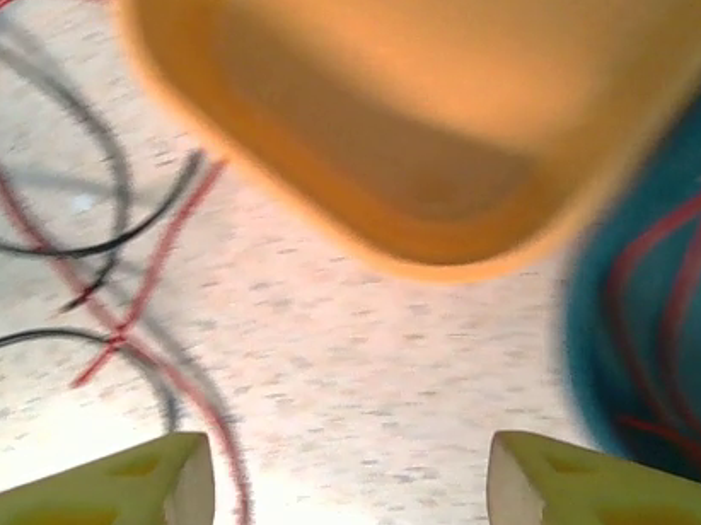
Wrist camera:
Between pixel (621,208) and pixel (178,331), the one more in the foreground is pixel (621,208).
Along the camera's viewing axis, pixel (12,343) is 28 centimeters out.
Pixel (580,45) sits 24 centimeters from the camera.
